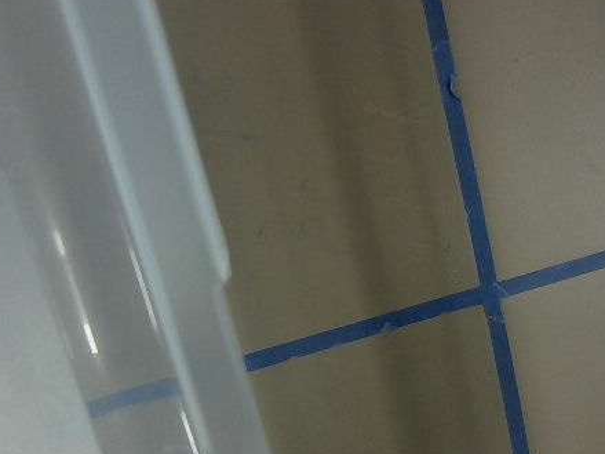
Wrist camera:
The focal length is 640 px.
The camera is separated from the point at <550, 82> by 33 cm.
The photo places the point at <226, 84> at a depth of 32 cm.
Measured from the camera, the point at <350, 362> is 35 cm away.
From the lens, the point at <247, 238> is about 33 cm away.
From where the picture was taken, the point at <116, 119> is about 31 cm away.
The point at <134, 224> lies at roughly 32 cm from the camera.
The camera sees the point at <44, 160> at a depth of 31 cm.
